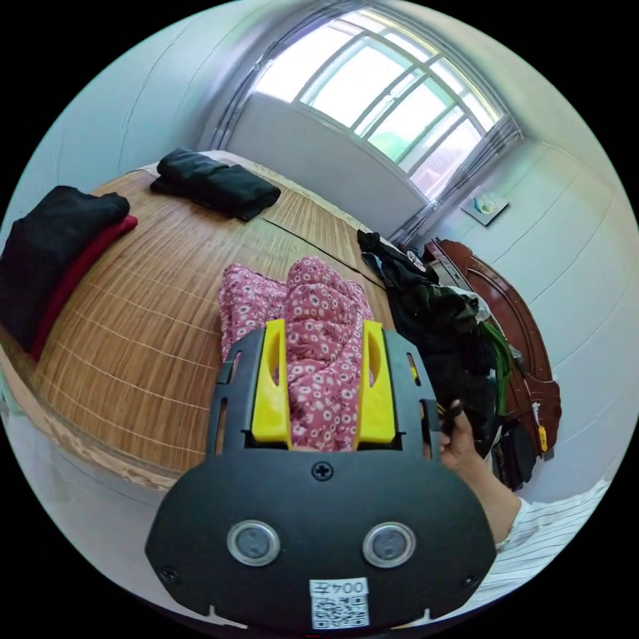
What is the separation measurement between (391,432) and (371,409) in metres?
0.012

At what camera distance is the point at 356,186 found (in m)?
1.760

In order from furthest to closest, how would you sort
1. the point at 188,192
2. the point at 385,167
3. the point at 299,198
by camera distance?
the point at 385,167
the point at 299,198
the point at 188,192

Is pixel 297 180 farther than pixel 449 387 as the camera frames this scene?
Yes

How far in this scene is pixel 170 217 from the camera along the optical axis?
0.403 metres

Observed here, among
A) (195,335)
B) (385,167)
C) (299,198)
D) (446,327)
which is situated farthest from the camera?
(385,167)

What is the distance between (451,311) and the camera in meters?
0.719

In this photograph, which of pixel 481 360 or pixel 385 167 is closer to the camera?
pixel 481 360

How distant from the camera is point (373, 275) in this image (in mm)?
931

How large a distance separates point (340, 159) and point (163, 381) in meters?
2.292

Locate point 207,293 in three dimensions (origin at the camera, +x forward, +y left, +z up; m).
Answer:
(0.363, 0.250, 0.072)

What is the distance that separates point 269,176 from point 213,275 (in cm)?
114.3

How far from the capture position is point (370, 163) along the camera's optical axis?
1.547m

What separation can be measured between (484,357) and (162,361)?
48.07 inches

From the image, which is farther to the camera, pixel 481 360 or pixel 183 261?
pixel 481 360

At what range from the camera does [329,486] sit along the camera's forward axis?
4.1 centimetres

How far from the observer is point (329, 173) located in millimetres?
1634

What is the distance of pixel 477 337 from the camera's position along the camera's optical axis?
832mm

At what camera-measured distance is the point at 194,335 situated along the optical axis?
0.303m

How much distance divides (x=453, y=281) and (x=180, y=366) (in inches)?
78.99

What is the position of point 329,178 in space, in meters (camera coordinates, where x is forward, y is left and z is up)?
(1.680, -0.085, 1.610)

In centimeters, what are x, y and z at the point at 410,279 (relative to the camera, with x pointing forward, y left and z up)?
(91.2, -46.5, 25.0)

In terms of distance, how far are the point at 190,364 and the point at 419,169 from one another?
9.166 ft
